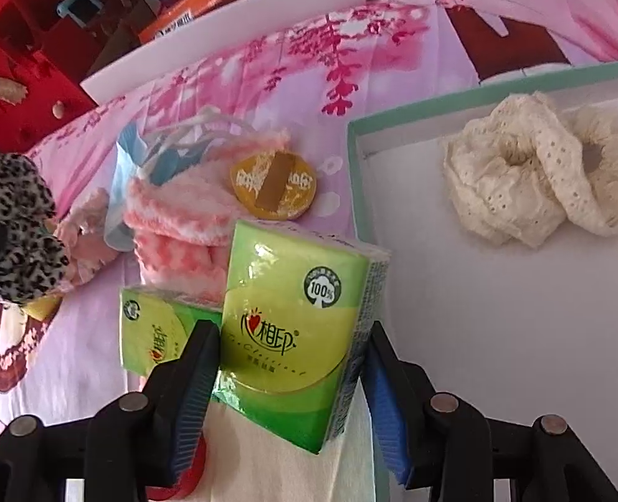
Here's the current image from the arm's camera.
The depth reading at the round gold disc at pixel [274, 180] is 230 mm.
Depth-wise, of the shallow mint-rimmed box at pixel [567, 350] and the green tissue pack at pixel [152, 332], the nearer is the shallow mint-rimmed box.
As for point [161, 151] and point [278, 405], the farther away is point [161, 151].
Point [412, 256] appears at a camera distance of 195 mm.
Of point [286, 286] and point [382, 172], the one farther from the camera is point [382, 172].
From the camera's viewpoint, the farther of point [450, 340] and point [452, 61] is point [452, 61].
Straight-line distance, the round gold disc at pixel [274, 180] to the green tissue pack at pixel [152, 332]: 114 mm.
